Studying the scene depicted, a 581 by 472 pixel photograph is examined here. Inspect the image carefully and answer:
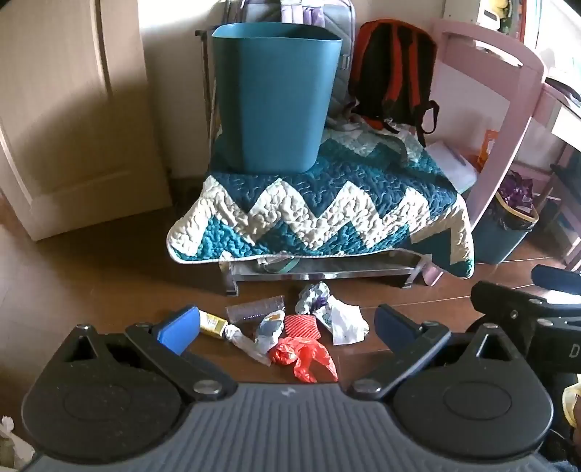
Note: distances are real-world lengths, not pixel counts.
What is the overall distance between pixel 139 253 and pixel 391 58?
1337mm

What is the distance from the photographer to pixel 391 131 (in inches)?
39.19

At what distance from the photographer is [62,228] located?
995mm

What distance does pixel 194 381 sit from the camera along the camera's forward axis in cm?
6.1

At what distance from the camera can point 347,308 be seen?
987mm

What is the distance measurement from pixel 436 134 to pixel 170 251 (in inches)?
51.78

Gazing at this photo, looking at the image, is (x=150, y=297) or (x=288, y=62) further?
(x=150, y=297)

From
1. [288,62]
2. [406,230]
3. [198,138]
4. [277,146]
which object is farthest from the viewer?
[198,138]

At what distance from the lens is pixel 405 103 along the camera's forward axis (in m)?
0.964

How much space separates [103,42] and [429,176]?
4.247 ft

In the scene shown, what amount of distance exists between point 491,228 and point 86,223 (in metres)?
1.911

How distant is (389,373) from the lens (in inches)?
2.53

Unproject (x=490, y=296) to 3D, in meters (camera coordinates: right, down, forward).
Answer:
(0.159, 0.043, 0.168)

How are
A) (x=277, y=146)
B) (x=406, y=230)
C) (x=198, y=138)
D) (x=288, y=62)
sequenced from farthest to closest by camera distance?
(x=198, y=138)
(x=406, y=230)
(x=277, y=146)
(x=288, y=62)

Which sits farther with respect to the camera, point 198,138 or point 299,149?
point 198,138

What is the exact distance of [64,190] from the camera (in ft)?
2.903

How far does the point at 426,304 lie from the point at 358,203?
591 mm

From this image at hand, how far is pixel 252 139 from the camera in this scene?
2.055 ft

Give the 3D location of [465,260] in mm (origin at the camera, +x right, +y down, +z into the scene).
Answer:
(655, 71, 852)

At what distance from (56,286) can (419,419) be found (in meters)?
1.368

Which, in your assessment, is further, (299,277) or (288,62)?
(299,277)

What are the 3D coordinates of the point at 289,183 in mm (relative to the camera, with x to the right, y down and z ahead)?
(4, -152, 704)

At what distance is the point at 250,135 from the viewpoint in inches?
24.33
